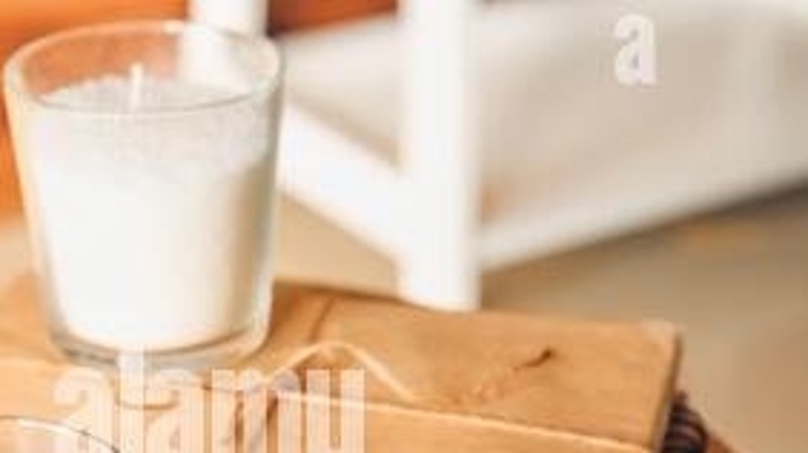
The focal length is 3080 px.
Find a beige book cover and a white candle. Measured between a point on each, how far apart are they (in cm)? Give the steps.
Beige book cover: at (436, 451), depth ≈ 81.5 cm
White candle: at (156, 199), depth ≈ 84.9 cm
Difference in the image plane ≈ 10.2 cm
Depth difference = 84.9 - 81.5 = 3.4 cm
Distance = sqrt(difference in the image plane^2 + depth difference^2) = sqrt(10.2^2 + 3.4^2) = 10.8 cm
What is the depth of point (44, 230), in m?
0.867
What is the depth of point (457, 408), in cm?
83.4
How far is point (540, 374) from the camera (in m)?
0.855
